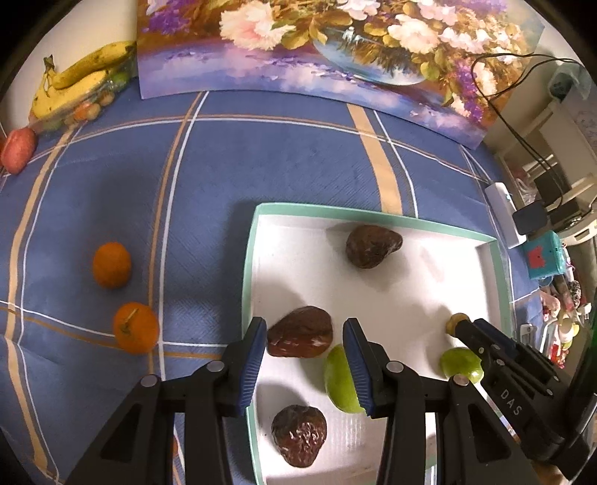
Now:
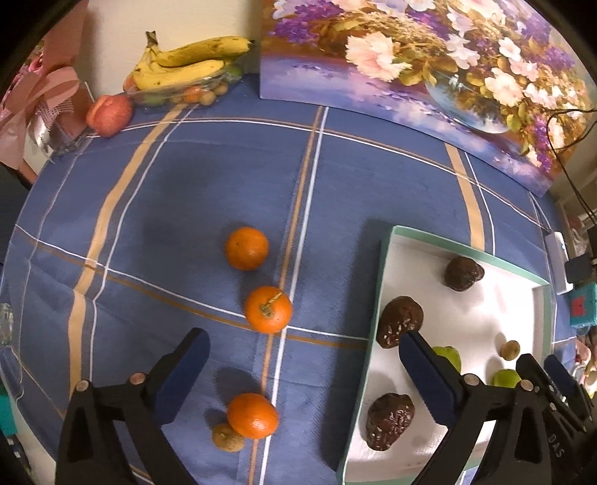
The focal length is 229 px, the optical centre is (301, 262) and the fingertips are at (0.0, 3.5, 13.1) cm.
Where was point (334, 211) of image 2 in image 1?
[198, 203]
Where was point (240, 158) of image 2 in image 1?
[112, 168]
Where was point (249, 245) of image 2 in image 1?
[106, 261]
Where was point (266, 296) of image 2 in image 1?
[125, 314]
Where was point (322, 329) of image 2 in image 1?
[198, 340]
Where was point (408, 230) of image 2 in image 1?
[280, 206]
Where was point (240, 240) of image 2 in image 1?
[98, 259]
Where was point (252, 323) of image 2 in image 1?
[121, 345]
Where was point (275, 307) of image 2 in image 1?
[132, 326]
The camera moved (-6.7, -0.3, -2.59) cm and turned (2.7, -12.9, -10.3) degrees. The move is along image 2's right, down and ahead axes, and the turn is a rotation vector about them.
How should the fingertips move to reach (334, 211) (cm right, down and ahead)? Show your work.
Same point in image 1: (198, 203)
Lens distortion: too large to triangulate
Estimated depth ≈ 21.5 cm
Right of the camera = (x − centre x) × depth ÷ focal length = (334 − 301) × 21.5 ÷ 229 = 3.1 cm
Down from the camera = (y − centre y) × depth ÷ focal length = (211 − 262) × 21.5 ÷ 229 = -4.8 cm
Offset = (right, down, depth) − fingertips = (3.1, -4.8, 21.5) − (0.0, 3.5, 13.1) = (3.1, -8.3, 8.4) cm
If I closed now, would that point be between the fingertips? no
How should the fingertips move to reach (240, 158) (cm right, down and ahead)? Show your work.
Same point in image 1: (112, 168)
Lens distortion: too large to triangulate
Estimated depth ≈ 22.9 cm
Right of the camera ≈ -6.8 cm
Down from the camera ≈ -11.5 cm
Offset = (right, down, depth) − fingertips = (-6.8, -11.5, 22.9) − (0.0, 3.5, 13.1) = (-6.8, -15.0, 9.8) cm
If I closed now, would that point be between the fingertips? no
